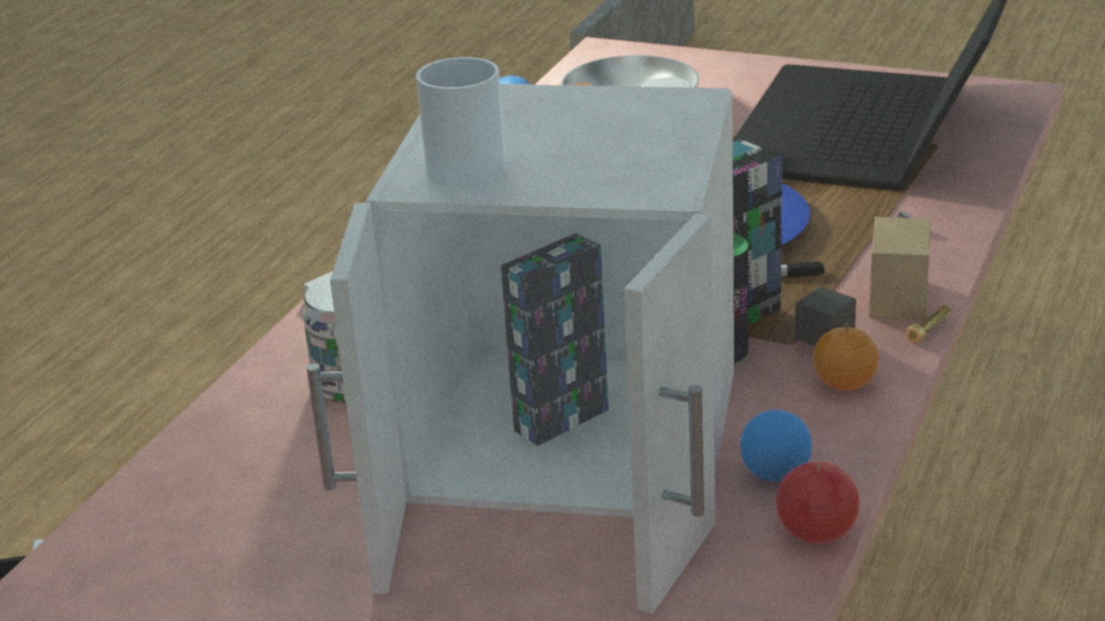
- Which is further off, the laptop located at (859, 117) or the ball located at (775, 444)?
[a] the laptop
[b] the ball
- a
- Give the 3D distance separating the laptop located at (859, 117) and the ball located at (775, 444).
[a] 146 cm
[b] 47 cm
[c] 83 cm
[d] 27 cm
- c
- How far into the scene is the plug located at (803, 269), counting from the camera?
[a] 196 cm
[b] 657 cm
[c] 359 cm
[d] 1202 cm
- a
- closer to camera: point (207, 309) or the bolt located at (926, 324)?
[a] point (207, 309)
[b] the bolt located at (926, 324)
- b
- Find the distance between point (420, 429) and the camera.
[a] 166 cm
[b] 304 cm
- a
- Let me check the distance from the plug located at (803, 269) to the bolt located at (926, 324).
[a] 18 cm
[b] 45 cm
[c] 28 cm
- a
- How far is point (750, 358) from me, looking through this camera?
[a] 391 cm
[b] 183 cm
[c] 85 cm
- b
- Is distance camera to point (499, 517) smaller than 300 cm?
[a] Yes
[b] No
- a
